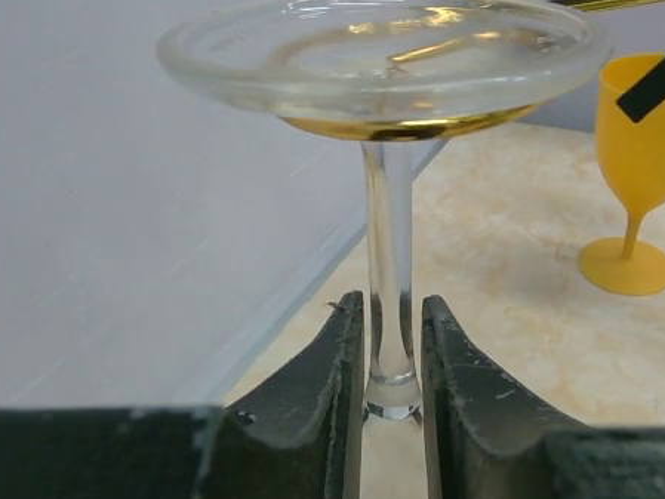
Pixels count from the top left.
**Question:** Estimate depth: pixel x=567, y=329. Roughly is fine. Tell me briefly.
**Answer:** The camera sees pixel x=567, y=329 at a depth of 42 cm.

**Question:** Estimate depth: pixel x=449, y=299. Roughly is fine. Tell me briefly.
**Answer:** The camera sees pixel x=449, y=299 at a depth of 46 cm.

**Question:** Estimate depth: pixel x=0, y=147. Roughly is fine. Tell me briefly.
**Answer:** The camera sees pixel x=0, y=147 at a depth of 29 cm.

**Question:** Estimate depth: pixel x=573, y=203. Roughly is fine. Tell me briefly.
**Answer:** The camera sees pixel x=573, y=203 at a depth of 54 cm.

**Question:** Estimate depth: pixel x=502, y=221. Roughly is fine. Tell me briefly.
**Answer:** The camera sees pixel x=502, y=221 at a depth of 53 cm.

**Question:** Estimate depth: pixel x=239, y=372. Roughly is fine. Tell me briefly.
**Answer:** The camera sees pixel x=239, y=372 at a depth of 44 cm.

